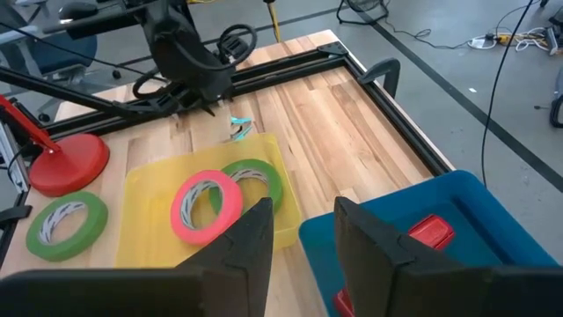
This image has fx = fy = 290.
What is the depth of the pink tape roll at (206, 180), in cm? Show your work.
Real span ≈ 11.7 cm
Edges: (175, 233), (233, 180)
Apparent span = √((233 − 175)² + (233 − 180)²) = 79 px
Depth = focal length × real span ÷ apparent span = 290 × 11.7 ÷ 79 = 42.9 cm
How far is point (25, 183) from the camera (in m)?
0.566
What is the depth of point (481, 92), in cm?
179.2
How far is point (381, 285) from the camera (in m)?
0.069
